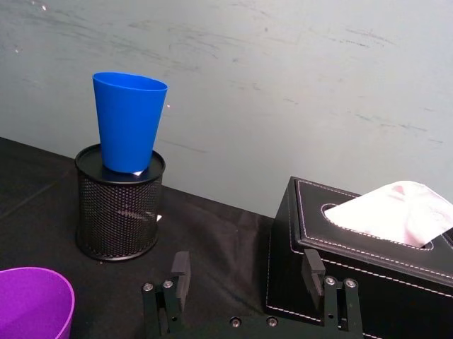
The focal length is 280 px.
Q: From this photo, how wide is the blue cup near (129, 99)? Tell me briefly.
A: Close to 51 mm.
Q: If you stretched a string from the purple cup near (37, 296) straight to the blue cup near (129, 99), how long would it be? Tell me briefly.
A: Somewhere around 164 mm.
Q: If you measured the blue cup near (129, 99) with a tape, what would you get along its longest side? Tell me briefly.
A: Probably 94 mm.
